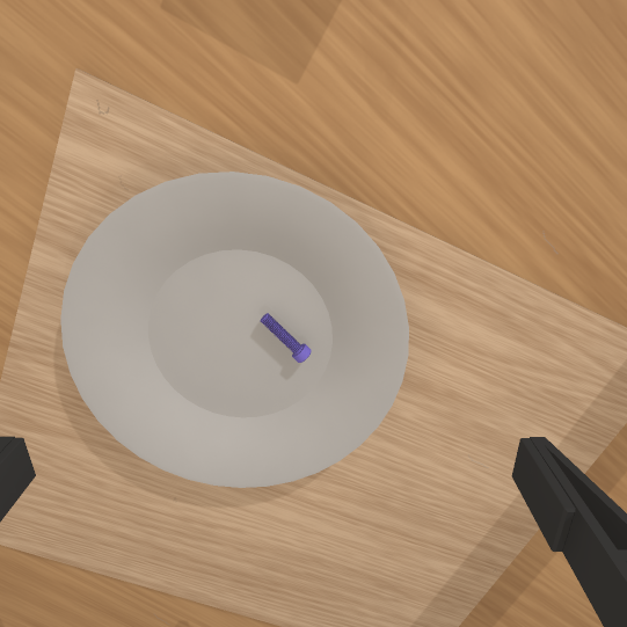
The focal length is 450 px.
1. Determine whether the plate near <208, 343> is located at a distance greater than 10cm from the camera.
yes
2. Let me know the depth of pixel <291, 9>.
18.4cm
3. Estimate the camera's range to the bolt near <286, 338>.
22.2cm
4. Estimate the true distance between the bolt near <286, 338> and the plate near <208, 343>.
4.1cm
